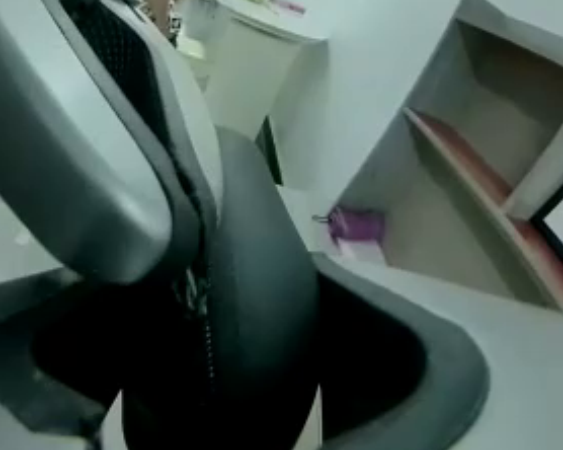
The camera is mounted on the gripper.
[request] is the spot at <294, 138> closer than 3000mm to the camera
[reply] yes
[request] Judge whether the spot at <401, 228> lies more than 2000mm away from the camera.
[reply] no
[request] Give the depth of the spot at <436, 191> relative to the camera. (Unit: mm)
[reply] Estimated at 672mm.
